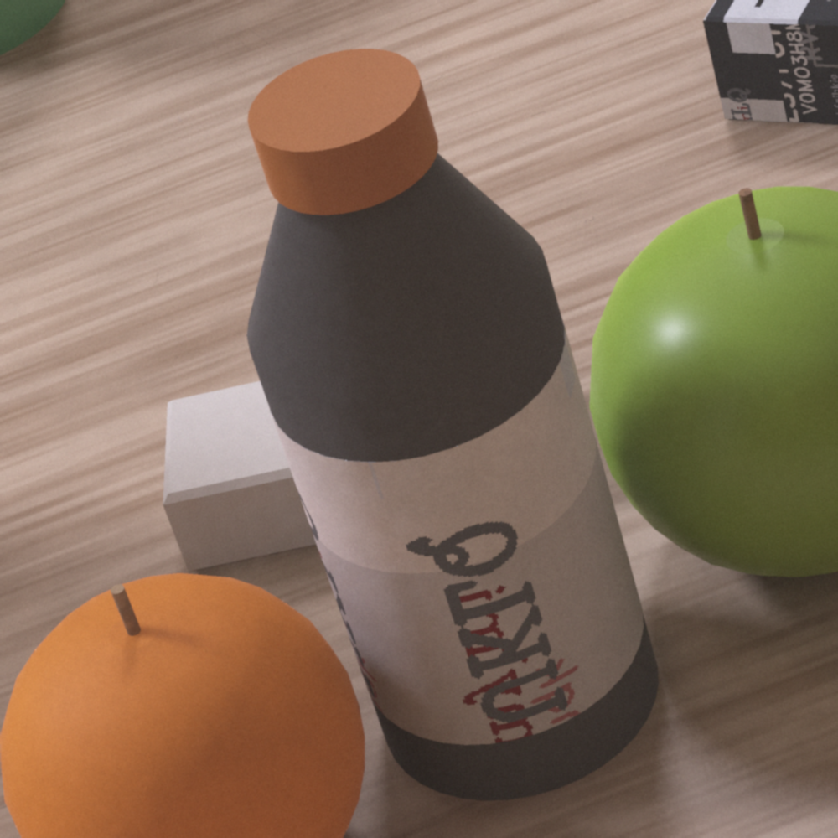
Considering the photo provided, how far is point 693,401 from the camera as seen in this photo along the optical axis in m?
0.606

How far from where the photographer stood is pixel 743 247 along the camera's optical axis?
61.5 centimetres

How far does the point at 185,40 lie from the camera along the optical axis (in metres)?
0.867

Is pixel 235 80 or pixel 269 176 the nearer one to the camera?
pixel 269 176

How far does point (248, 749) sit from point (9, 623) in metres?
0.135

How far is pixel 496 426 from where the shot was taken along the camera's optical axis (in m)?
0.569

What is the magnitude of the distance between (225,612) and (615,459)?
3.41 inches

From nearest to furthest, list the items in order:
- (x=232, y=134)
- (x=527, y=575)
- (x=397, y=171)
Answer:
(x=397, y=171) < (x=527, y=575) < (x=232, y=134)

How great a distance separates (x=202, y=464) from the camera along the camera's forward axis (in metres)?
0.686

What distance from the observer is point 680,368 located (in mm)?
608

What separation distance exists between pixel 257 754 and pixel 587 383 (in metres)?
0.164

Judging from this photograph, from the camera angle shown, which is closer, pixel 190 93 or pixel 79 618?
pixel 79 618

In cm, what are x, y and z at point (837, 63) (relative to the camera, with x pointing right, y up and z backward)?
(9.5, 8.1, -75.1)

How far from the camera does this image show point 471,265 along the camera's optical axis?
561 mm

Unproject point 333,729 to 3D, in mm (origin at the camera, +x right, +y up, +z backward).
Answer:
(-15, -55, -588)

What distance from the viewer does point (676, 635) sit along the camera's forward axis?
0.642 metres

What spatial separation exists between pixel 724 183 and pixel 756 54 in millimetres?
31
